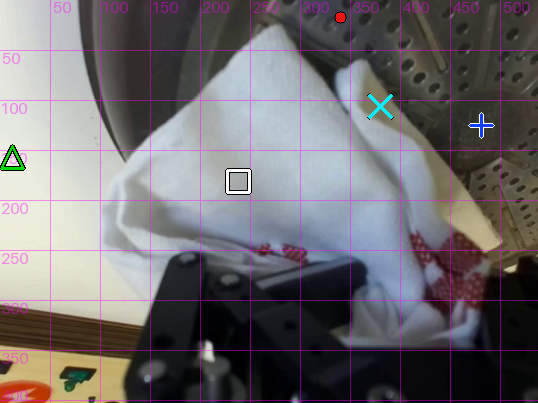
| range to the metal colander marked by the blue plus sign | 16 centimetres |
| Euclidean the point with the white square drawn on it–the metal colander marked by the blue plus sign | 10 centimetres |
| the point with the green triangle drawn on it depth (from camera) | 20 centimetres |
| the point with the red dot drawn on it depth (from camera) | 13 centimetres |
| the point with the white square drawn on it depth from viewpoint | 14 centimetres |
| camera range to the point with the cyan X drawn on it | 14 centimetres |
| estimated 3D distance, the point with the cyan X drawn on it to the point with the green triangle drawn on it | 17 centimetres |
